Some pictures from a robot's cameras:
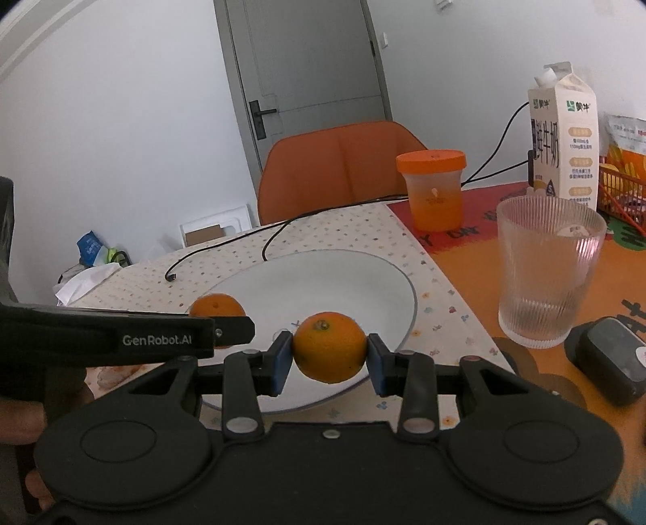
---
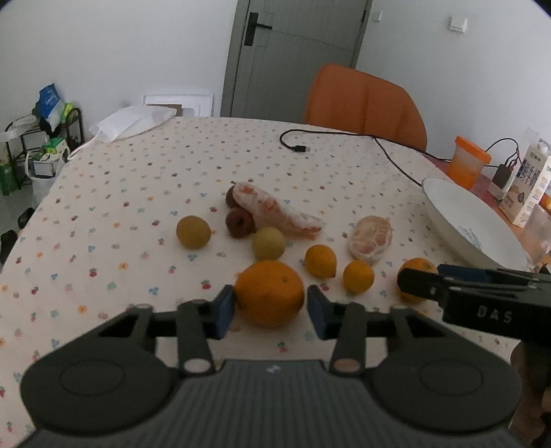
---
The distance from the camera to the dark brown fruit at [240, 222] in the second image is two hundred five millimetres.
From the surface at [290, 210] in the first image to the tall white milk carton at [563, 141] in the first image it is five hundred ninety-four millimetres.
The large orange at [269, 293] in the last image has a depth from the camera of one hundred thirty-two millimetres.
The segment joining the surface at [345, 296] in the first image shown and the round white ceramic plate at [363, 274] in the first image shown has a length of twenty-seven millimetres.
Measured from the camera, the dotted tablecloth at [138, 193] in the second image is two hundred thirty-five millimetres away.
